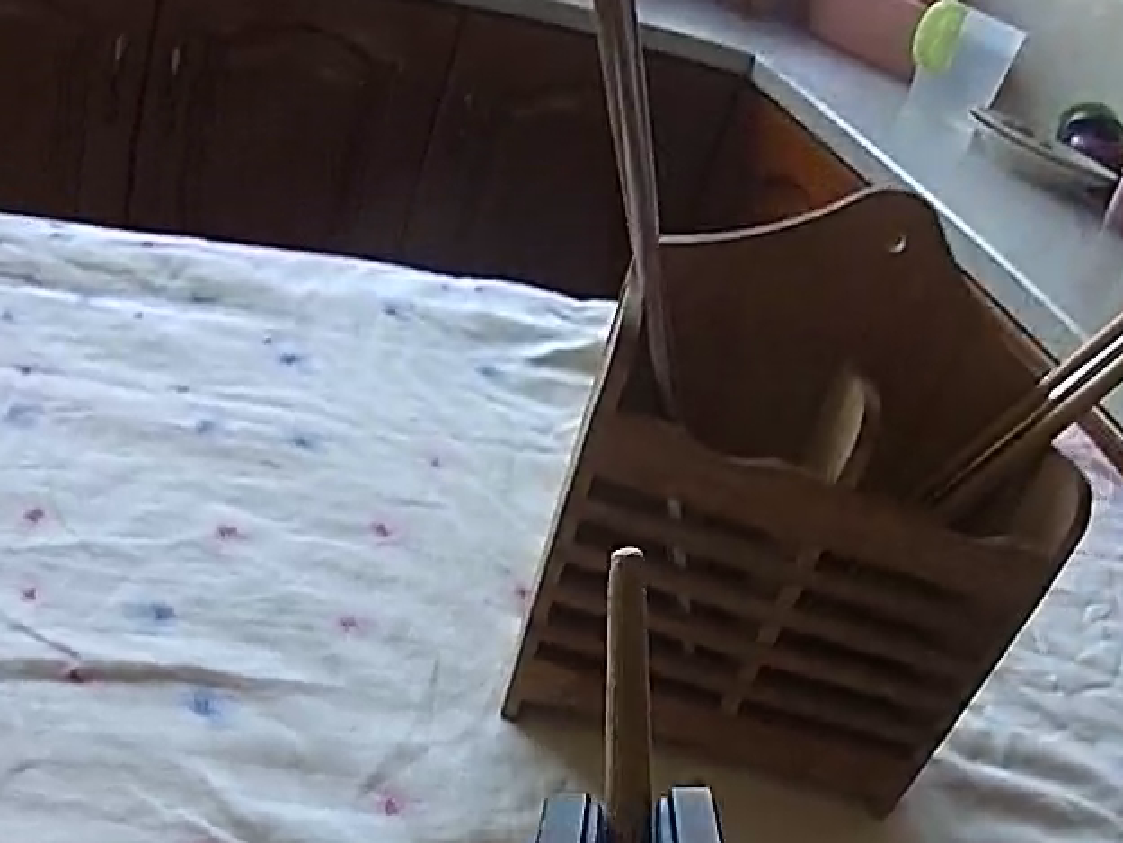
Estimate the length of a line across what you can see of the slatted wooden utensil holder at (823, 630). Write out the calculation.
Real size ≈ 19.1 cm
Opposite edges: (747, 766), (915, 198)
Size in the image = √((915 − 747)² + (766 − 198)²) = 592 px
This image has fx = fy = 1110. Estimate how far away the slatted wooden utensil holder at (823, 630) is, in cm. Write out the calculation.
Distance = focal length × real size / size in the image = 1110 × 19.1 / 592 = 35.8 cm
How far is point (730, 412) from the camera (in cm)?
35.3
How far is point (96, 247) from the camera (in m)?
0.50
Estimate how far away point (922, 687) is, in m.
0.34
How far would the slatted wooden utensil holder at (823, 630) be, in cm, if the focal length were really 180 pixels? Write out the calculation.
Distance = focal length × real size / size in the image = 180 × 19.1 / 592 = 5.8 cm
